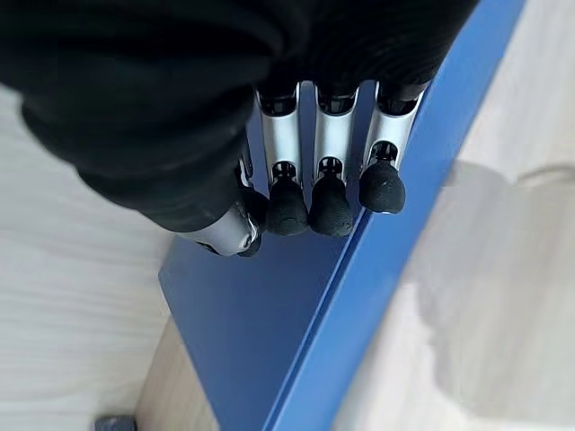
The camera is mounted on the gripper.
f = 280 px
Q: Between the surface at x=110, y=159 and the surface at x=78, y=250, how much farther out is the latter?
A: About 0.233 m.
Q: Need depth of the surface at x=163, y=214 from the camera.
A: The camera is 0.068 m from the surface at x=163, y=214.
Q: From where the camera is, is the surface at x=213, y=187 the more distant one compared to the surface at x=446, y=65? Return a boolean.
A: False
